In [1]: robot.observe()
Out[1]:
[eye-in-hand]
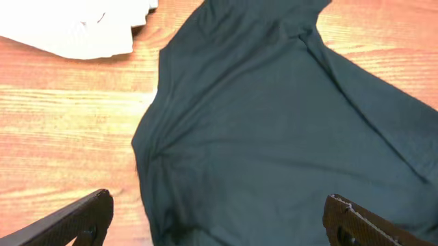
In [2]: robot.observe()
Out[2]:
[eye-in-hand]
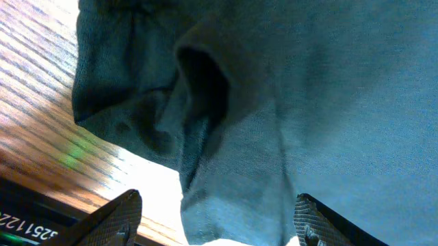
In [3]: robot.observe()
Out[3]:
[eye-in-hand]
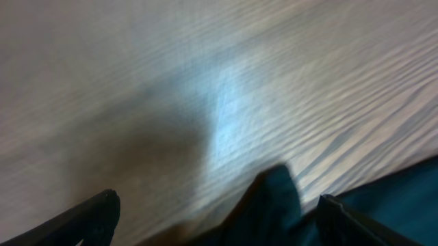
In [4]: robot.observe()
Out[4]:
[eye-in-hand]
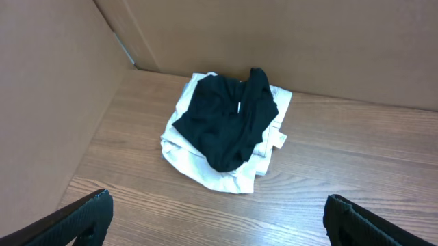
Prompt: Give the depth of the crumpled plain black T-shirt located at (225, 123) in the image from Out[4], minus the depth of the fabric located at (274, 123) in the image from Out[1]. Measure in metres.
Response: 0.089 m

